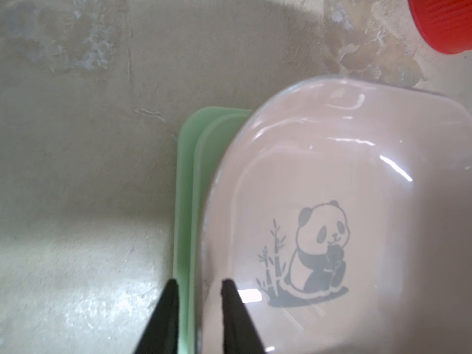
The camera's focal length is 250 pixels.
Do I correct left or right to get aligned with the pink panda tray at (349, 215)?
Right.
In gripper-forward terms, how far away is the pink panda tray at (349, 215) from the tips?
55 mm.
